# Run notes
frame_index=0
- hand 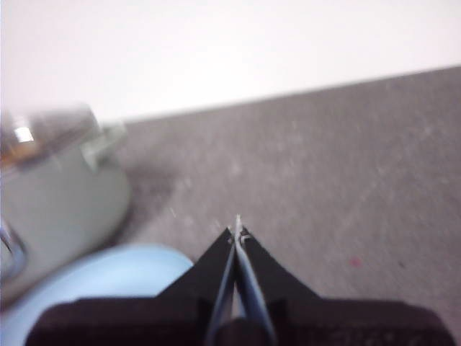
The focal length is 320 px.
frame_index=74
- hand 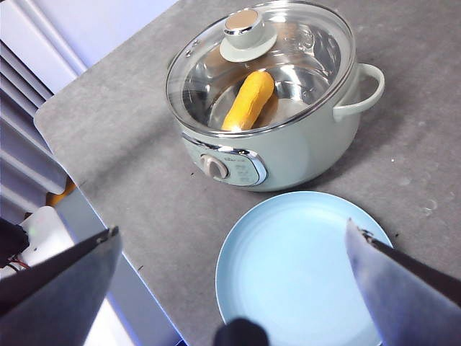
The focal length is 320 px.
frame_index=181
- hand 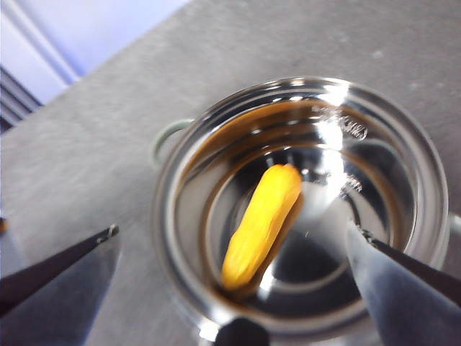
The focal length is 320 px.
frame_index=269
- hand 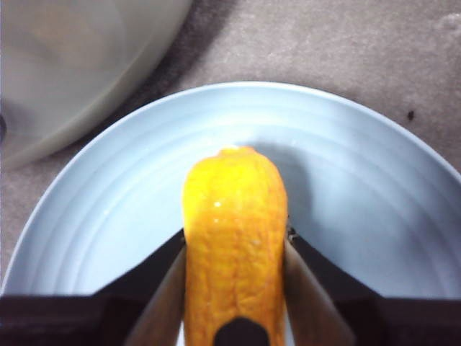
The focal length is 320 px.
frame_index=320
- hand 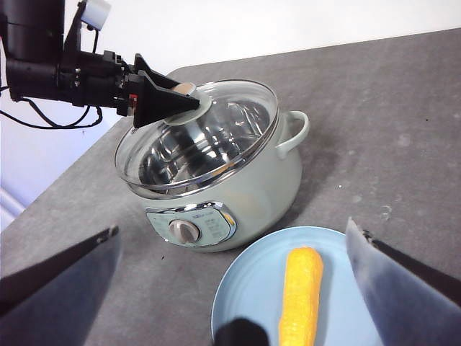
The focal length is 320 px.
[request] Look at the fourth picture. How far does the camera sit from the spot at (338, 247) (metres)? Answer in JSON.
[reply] {"answer_m": 0.130}
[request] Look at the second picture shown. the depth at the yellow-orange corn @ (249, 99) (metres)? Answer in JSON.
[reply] {"answer_m": 0.449}
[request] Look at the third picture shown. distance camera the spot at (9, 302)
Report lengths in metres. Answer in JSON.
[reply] {"answer_m": 0.073}
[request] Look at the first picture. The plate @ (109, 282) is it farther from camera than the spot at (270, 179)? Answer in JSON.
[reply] {"answer": false}
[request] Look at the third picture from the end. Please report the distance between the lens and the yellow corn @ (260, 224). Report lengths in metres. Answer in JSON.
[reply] {"answer_m": 0.306}
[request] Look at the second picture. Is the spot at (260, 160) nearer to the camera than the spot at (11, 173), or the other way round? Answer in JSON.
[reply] {"answer": "spot at (260, 160)"}
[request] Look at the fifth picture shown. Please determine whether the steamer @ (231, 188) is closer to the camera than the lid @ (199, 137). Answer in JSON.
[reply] {"answer": true}
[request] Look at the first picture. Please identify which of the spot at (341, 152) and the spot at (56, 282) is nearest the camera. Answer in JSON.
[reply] {"answer": "spot at (56, 282)"}
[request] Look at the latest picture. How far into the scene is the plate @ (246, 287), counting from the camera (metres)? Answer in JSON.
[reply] {"answer_m": 0.402}
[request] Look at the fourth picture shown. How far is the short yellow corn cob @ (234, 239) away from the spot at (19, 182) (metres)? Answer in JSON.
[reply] {"answer_m": 0.153}
